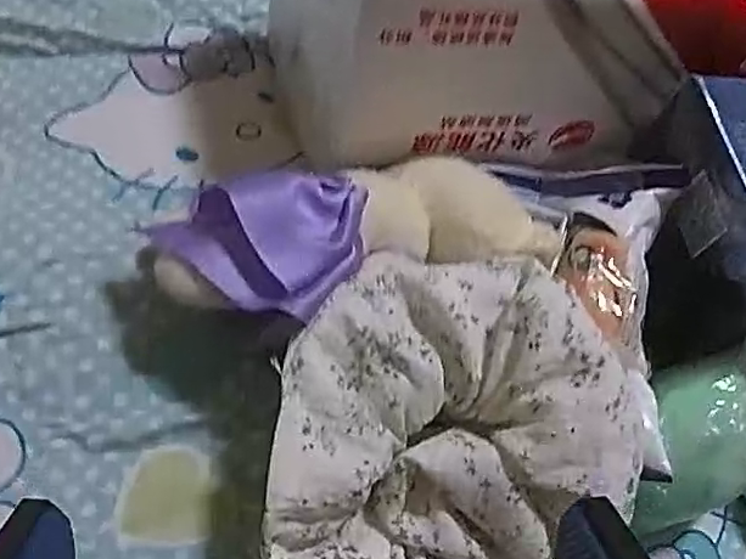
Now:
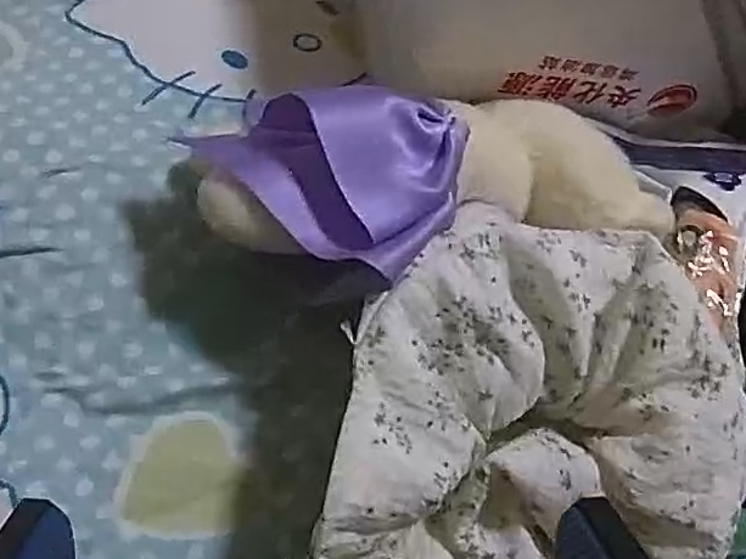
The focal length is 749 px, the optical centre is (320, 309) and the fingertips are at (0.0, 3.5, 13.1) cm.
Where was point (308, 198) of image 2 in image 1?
[237, 265]
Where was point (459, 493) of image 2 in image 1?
[384, 486]
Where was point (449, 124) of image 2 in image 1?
[349, 191]
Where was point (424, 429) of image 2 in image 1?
[345, 435]
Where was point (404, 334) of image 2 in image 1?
[322, 362]
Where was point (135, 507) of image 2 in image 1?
[130, 521]
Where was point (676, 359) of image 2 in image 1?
[552, 356]
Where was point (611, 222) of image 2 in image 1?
[499, 252]
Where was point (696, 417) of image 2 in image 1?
[578, 403]
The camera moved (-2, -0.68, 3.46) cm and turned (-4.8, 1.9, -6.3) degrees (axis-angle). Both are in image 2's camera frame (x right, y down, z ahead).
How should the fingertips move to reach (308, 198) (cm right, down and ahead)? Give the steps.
Same point in image 1: (237, 265)
Lens distortion: small
With the camera's turn undone = (237, 265) rotated by (4.8, -1.9, 6.3) degrees = (220, 191)
Shift in x = 220 − 308 = -88 px
Pixels from centre = 220 − 320 = -100 px
Depth = (focal length × move right − pixels from centre × move ahead) ÷ shift = (749 × (-2) − (-100) × 3.46) ÷ (-88) = (-1498 − (-346)) ÷ (-88) = -1152 ÷ (-88) = 13.1 cm
Right of the camera = (x − centre x) × depth ÷ focal length = (308 − 320) × 13.1 ÷ 749 = -0.2 cm
Down from the camera = (y − centre y) × depth ÷ focal length = (198 − 309) × 13.1 ÷ 749 = -1.9 cm
Offset = (right, down, depth) − fingertips = (-0.2, -1.9, 13.1) − (0.0, 3.5, 13.1) = (-0.2, -5.4, 0.0) cm
Would closing now pinch that exact spot? no
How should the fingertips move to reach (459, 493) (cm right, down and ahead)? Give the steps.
Same point in image 1: (384, 486)
Lens distortion: small
With the camera's turn undone = (384, 486) rotated by (4.8, -1.9, 6.3) degrees = (342, 425)
Shift in x = 342 − 459 = -117 px
Pixels from centre = 342 − 320 = 22 px
Depth = (focal length × move right − pixels from centre × move ahead) ÷ shift = (749 × (-2) − 22 × 3.46) ÷ (-117) = (-1498 − 76.12) ÷ (-117) = -1574.12 ÷ (-117) = 13.5 cm
Right of the camera = (x − centre x) × depth ÷ focal length = (459 − 320) × 13.5 ÷ 749 = 2.5 cm
Down from the camera = (y − centre y) × depth ÷ focal length = (493 − 309) × 13.5 ÷ 749 = 3.3 cm
Offset = (right, down, depth) − fingertips = (2.5, 3.3, 13.5) − (0.0, 3.5, 13.1) = (2.5, -0.2, 0.4) cm
Would closing now pinch that exact spot? maybe
